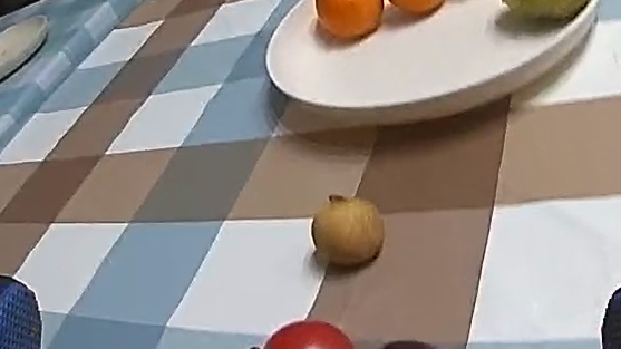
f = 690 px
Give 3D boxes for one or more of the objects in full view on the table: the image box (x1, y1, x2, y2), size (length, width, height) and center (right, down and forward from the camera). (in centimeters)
- small brown fruit: [311, 196, 385, 268]; [2.8, 1.6, 2.4]; [1.7, 2.6, 27.3] cm

